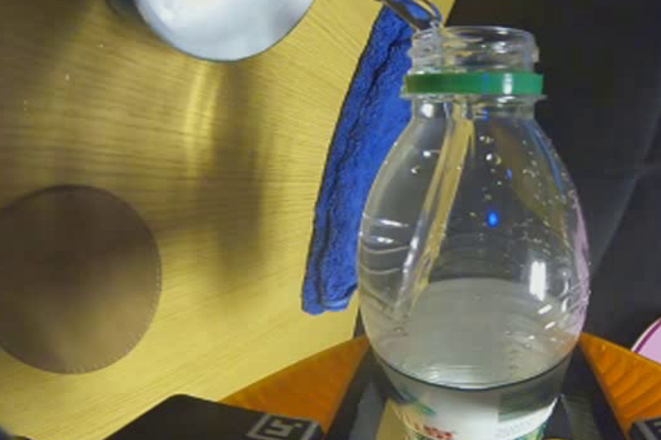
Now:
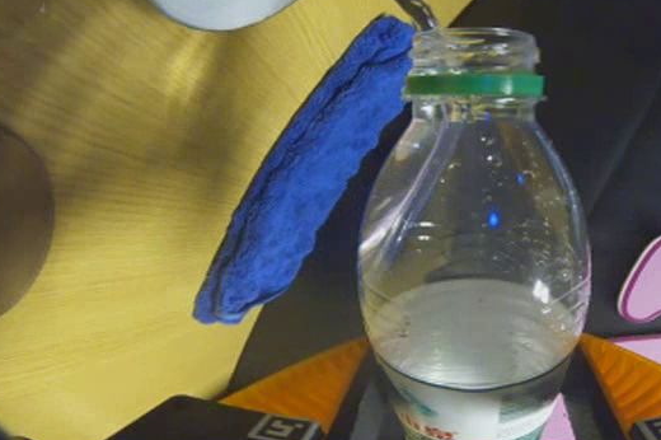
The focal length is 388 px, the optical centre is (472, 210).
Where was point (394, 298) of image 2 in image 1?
moved
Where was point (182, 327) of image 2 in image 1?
[295, 322]
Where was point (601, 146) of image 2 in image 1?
[648, 78]
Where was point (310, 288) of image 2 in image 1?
hidden
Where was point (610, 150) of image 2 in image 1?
[658, 80]
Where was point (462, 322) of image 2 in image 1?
moved
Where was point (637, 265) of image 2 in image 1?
out of view
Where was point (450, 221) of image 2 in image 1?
moved
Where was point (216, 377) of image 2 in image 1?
hidden
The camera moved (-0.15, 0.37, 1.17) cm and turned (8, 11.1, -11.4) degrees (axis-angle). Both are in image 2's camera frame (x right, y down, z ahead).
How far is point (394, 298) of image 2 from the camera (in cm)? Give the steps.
In image 1: it moved, so can't triangulate
Depth ≈ 9.8 cm
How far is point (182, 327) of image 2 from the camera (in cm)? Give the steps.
In image 1: (295, 322)
Lens distortion: too large to triangulate
Depth ≈ 22.6 cm
